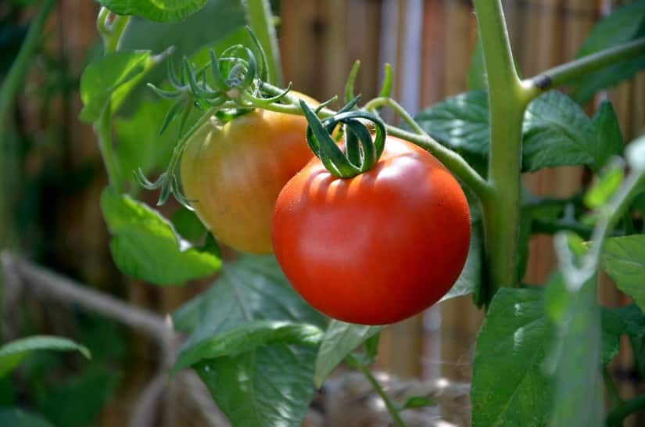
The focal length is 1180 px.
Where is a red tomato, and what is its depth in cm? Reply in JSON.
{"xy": [374, 236], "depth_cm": 37.8}
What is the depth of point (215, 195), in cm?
44.6
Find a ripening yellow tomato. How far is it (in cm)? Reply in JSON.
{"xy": [243, 174], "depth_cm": 43.8}
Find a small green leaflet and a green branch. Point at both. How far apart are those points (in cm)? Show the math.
Small green leaflet: pixel (151, 244), depth ≈ 51.5 cm
Green branch: pixel (401, 133), depth ≈ 43.8 cm
Difference in the image plane ≈ 11.3 cm
Depth difference = 51.5 − 43.8 = 7.7 cm
Total distance = √(difference in the image plane² + depth difference²) = √(11.3² + 7.7²) = 13.7 cm
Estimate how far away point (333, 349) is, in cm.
47.3
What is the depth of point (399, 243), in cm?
37.9
